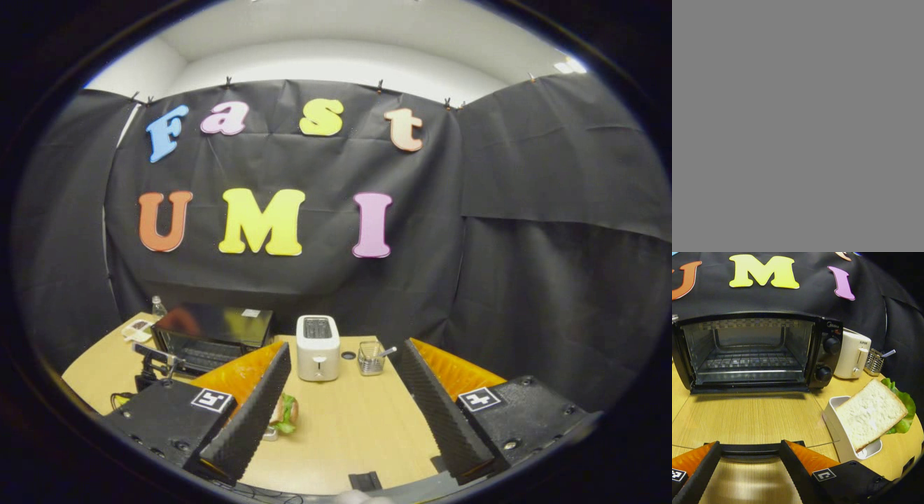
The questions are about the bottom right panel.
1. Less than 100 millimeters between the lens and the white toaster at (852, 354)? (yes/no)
no
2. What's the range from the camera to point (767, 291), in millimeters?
474
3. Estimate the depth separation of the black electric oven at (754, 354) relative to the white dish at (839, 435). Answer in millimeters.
193
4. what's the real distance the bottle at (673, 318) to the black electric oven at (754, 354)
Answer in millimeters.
282
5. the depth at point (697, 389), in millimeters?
212
